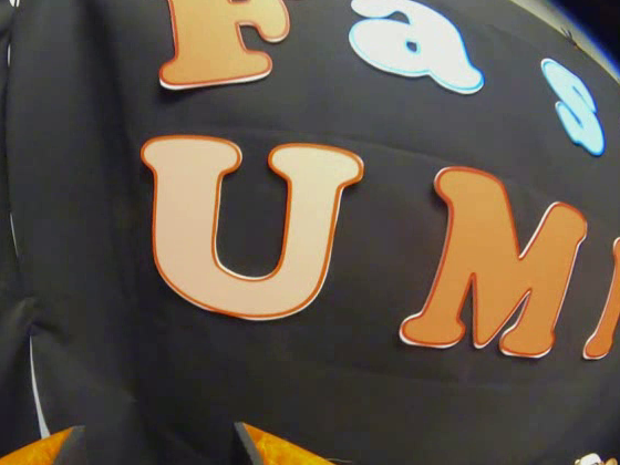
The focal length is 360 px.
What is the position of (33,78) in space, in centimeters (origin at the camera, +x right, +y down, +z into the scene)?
(-49.0, -39.4, 49.4)

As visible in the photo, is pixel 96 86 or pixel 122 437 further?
pixel 122 437

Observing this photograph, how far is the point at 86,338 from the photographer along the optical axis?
589 mm

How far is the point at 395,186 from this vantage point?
1.725 ft

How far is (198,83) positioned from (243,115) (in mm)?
103

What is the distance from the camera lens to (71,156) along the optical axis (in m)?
0.545

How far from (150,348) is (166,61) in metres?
0.627

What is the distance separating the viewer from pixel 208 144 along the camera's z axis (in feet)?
1.784

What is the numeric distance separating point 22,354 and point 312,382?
0.618 meters

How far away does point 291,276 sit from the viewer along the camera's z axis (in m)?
0.553

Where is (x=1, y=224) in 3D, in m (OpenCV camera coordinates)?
(-0.564, -0.044, 0.480)

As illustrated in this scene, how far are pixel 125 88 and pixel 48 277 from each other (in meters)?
0.458

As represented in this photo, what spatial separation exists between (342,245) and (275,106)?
258 mm

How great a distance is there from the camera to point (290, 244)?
1.799 ft

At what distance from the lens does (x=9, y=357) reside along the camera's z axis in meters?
0.478

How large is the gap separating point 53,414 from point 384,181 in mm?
902

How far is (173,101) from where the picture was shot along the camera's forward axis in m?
0.542

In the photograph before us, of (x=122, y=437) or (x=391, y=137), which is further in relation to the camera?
(x=122, y=437)

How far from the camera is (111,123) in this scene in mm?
565

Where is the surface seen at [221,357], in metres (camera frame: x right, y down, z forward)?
(-0.146, 0.249, 0.575)
